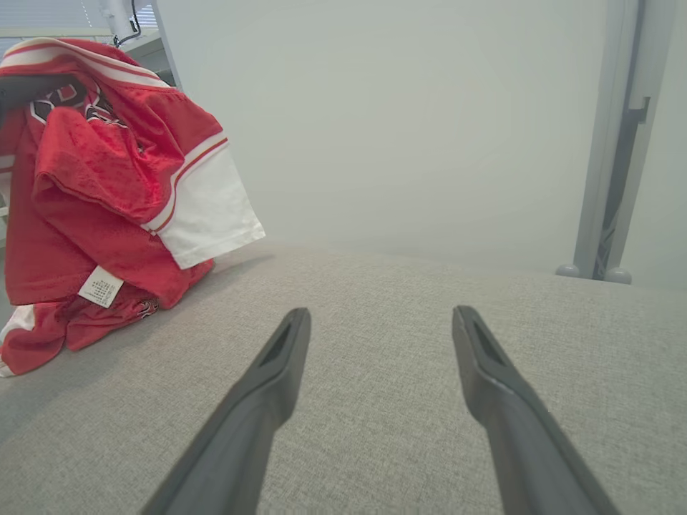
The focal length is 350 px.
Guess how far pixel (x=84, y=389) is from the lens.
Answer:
0.277 meters.
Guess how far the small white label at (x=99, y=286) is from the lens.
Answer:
0.330 meters.
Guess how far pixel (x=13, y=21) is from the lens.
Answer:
2.042 meters.
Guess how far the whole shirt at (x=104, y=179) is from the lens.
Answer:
0.312 meters.
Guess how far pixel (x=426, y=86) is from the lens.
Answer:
0.610 meters.
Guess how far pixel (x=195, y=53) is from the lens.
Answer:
0.905 meters.
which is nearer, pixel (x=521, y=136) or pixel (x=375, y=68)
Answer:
Pixel (x=521, y=136).
